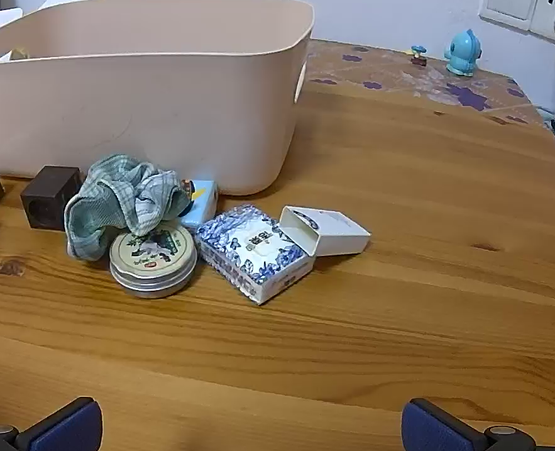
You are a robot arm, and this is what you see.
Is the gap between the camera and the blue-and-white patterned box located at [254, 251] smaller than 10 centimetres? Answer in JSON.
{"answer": false}
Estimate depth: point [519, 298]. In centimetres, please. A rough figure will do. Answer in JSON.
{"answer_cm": 30}
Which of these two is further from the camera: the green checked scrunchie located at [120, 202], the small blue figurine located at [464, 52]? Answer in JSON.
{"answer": "small blue figurine"}
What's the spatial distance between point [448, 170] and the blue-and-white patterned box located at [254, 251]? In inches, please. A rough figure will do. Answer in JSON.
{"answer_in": 9}
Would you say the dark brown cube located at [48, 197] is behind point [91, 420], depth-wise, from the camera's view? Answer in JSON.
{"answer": true}
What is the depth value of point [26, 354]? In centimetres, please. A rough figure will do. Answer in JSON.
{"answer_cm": 24}
